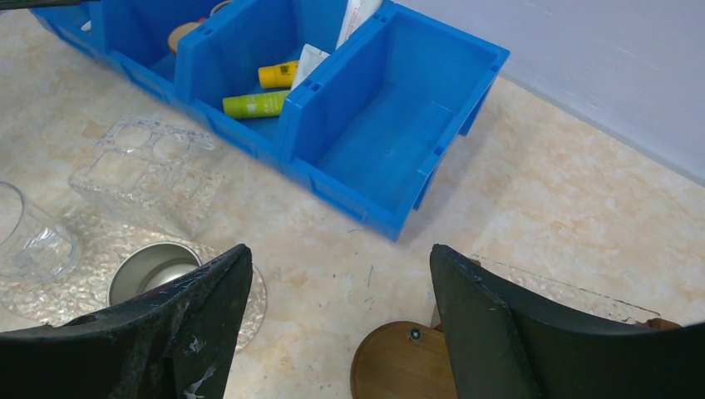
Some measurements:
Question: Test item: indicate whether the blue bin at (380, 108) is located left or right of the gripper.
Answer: right

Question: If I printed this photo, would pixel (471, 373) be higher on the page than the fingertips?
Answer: no

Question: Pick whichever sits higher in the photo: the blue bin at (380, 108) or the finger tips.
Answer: the blue bin at (380, 108)

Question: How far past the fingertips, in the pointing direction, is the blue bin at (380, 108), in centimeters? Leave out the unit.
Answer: 34.2

